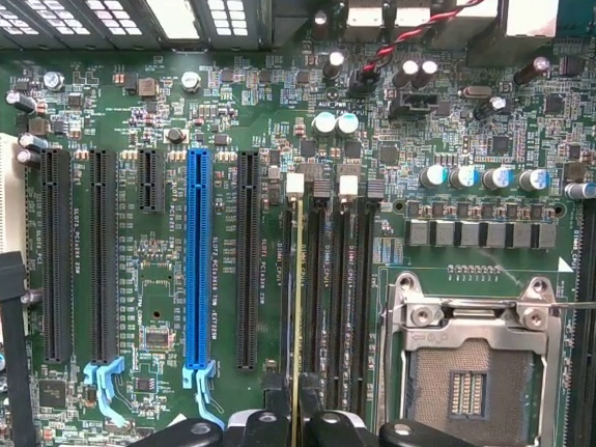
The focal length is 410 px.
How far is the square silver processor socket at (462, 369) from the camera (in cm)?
17.5
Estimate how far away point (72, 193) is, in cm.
17.5
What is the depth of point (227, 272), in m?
0.18
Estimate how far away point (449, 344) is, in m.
0.17
